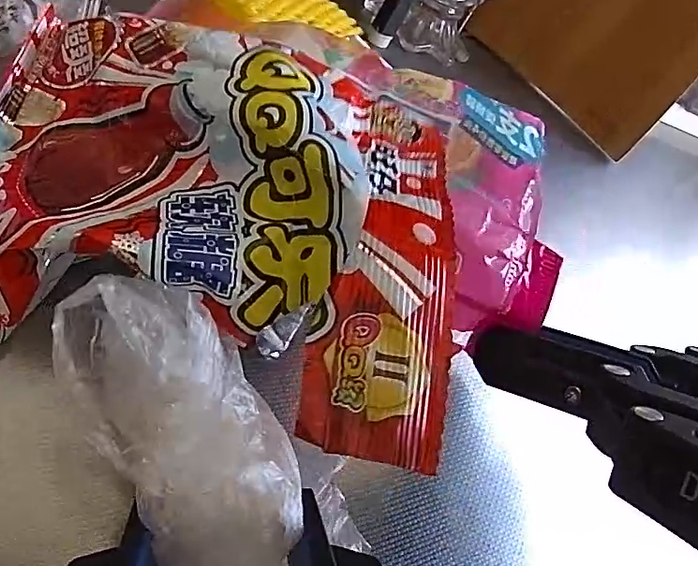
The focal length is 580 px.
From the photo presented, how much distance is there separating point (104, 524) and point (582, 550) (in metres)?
0.152

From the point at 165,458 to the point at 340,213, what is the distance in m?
0.062

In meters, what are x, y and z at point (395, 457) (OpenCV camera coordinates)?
(0.010, 0.035, 0.112)

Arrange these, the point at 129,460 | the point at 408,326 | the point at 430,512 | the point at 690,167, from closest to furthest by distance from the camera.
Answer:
1. the point at 129,460
2. the point at 408,326
3. the point at 430,512
4. the point at 690,167

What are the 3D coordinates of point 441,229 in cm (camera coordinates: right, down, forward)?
(2.2, -1.3, 13.4)

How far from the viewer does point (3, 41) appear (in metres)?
0.170

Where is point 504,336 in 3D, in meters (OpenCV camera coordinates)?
(0.046, 0.014, 0.165)

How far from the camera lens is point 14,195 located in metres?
0.112

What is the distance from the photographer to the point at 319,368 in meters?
0.118

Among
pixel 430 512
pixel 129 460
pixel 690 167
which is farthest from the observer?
pixel 690 167

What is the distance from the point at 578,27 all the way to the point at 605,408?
0.963 feet

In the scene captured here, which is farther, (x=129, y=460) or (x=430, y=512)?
(x=430, y=512)

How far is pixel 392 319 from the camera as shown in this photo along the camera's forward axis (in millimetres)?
119

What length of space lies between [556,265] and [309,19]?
5.21 inches

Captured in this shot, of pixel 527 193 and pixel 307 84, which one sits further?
pixel 527 193

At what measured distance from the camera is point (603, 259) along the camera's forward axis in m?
0.277

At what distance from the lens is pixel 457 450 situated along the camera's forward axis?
0.168m

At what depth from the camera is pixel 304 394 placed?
119 mm

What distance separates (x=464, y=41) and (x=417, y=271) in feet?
0.967

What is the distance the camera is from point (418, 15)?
0.305 m

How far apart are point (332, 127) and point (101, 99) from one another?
5.5cm

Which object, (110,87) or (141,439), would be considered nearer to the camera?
(141,439)

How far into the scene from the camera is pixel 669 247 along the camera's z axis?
33.6 centimetres
